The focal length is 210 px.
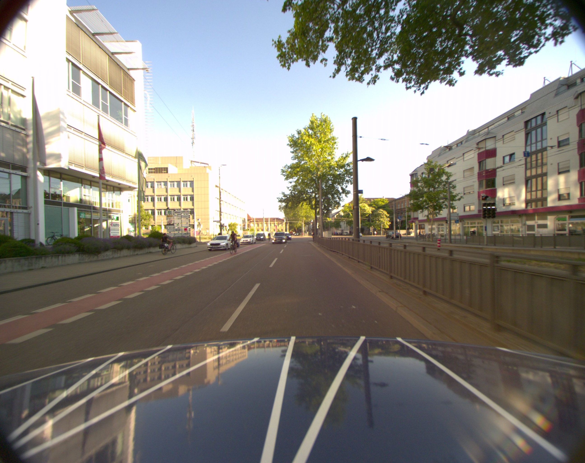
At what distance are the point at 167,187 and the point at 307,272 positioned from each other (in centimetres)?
7689

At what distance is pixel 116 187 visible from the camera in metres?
24.9

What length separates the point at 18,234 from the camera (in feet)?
52.2

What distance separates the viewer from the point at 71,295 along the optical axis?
6.28 metres

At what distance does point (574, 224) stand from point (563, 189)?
3722mm

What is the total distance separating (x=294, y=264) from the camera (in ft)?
34.7

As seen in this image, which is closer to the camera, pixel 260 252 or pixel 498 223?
pixel 260 252

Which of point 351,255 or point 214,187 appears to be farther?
point 214,187

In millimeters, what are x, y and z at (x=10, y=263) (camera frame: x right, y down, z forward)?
(-11663, 1225, 8465)

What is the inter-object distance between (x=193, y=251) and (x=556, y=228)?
3829cm

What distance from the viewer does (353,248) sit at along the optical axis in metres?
8.58

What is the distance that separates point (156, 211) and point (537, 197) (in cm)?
8733

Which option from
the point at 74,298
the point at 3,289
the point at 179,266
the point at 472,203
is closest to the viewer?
the point at 74,298

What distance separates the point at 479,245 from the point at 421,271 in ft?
69.5

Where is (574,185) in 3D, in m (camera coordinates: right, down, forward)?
(27.97, -4.73, 20.42)

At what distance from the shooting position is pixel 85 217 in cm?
2123

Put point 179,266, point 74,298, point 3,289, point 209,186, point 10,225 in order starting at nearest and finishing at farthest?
point 74,298 → point 3,289 → point 179,266 → point 10,225 → point 209,186

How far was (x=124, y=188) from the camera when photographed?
2551 cm

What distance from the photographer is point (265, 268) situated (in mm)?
9736

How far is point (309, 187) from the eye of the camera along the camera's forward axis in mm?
25229

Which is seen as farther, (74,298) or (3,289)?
(3,289)

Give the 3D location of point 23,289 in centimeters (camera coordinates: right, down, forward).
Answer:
(-892, 185, 678)

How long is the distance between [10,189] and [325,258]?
25.5 m
